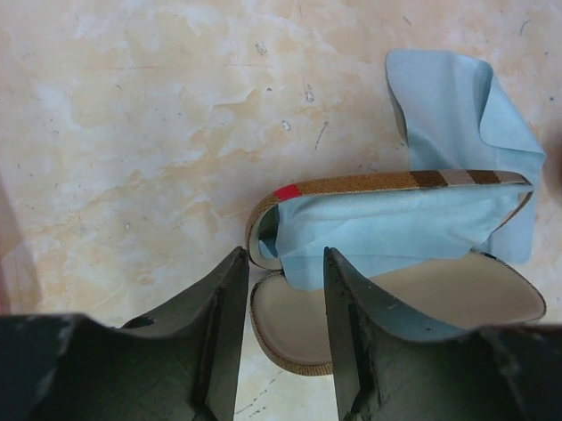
Input: What's the distance to the open brown plaid case at <369, 182> from the camera position?
Output: 15.6 cm.
Input: How far off is the surface at <312, 319> from whoever took this picture?
Output: 17.2 cm.
Input: Is the surface at <130, 150> at a shallower depth than the surface at <328, 21>? (Y/N)
Output: Y.
